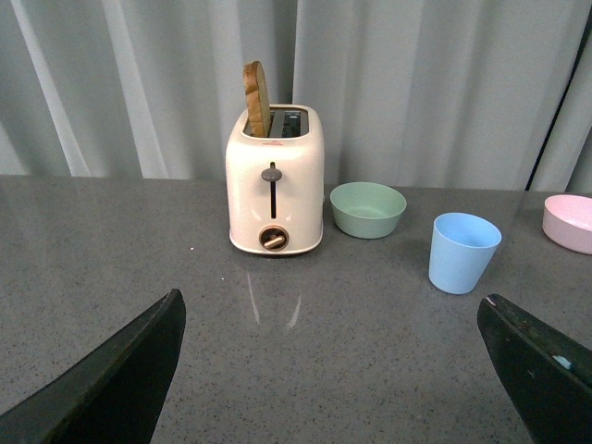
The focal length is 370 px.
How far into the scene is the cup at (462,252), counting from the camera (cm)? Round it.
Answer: It's 43 centimeters away.
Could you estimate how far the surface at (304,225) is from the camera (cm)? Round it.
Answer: Roughly 49 centimeters.
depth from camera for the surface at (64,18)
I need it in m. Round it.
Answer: The depth is 0.60 meters.
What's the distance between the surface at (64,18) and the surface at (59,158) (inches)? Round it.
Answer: My estimate is 11 inches.
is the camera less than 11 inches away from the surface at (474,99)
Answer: No
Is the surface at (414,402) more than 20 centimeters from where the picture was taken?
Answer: Yes
